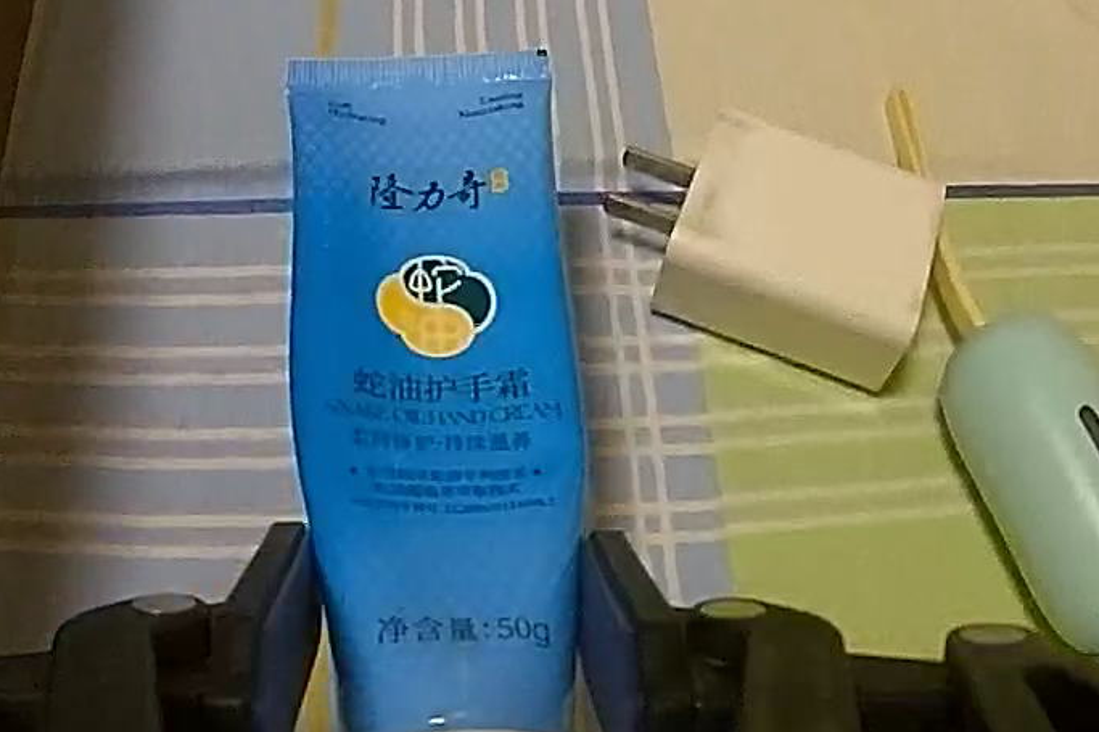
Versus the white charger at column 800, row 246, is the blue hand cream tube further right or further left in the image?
left
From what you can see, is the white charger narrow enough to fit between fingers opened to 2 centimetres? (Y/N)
N
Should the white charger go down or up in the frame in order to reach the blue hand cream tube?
down
